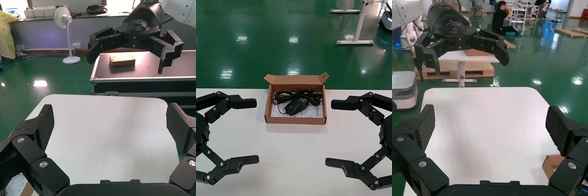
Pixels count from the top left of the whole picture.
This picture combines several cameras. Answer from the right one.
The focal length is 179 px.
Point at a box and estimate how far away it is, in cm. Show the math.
Pixel: (552, 163)
Edge pixels: (544, 172), (557, 154)
Size in pixels = sqrt((557 - 544)^2 + (172 - 154)^2) = 22 px
True size ≈ 6.8 cm
Distance from the camera = focal length * true size / size in pixels = 179 * 6.8 / 22 = 55.3 cm
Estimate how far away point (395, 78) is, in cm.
209.2
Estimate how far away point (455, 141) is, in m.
0.635
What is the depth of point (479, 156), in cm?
58.2
